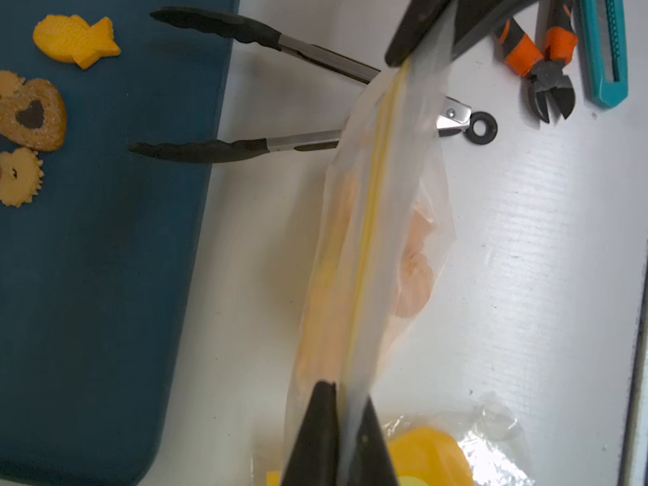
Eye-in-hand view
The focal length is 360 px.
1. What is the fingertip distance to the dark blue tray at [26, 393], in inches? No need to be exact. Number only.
11
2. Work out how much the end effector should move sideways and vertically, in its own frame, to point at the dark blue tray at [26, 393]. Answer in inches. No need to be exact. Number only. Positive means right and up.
-9, -6
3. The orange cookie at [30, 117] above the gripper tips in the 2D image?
yes
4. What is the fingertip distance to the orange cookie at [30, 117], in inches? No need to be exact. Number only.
12
